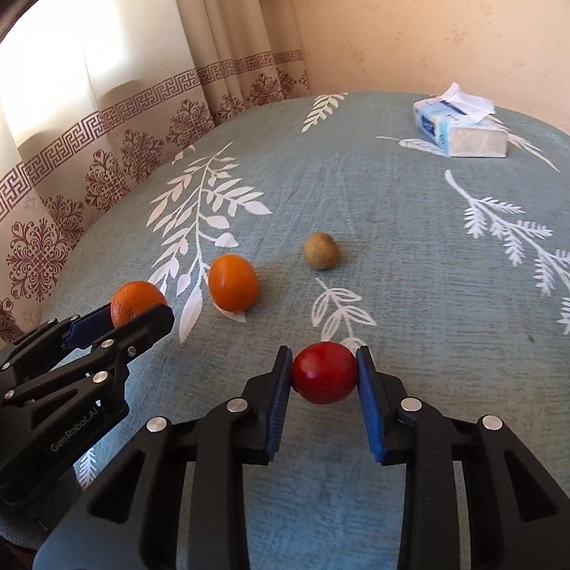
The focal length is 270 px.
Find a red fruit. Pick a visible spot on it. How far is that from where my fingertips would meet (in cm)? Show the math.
Where the fingertips would meet: at (323, 362), depth ≈ 12.9 cm
Red fruit: at (325, 373), depth ≈ 10.6 cm
Forward = object depth - fingertip depth = 10.6 - 12.9 = -2.3 cm
Right of the fingertips ≈ 0.0 cm
Down from the fingertips ≈ -0.2 cm
Total distance = √(forward² + right² + down²) = √((-2.3)² + 0.0² + (-0.2)²) = 2.3 cm
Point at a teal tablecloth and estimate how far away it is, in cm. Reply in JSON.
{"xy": [412, 219], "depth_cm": 21.4}
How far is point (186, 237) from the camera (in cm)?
25.6
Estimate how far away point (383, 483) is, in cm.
10.0
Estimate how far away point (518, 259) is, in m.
0.169
